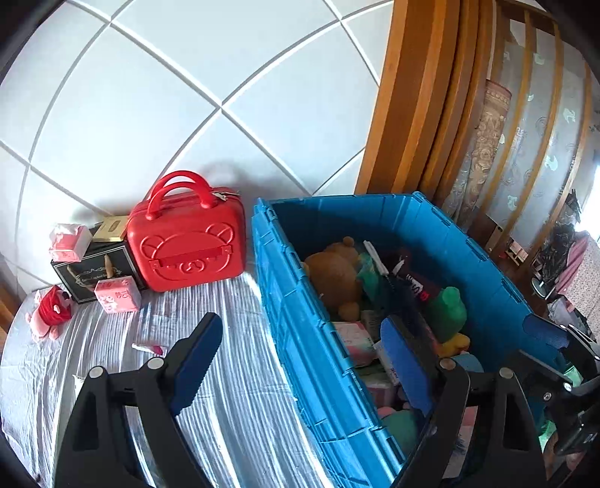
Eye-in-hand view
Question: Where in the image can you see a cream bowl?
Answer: no cream bowl in this image

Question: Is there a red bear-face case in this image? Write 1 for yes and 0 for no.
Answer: 1

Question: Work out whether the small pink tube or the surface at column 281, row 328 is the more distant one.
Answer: the small pink tube

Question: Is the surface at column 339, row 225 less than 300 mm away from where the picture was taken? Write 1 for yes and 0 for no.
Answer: 0

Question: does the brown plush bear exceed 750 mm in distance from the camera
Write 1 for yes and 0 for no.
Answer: 0

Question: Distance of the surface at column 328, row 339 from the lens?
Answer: 213 mm

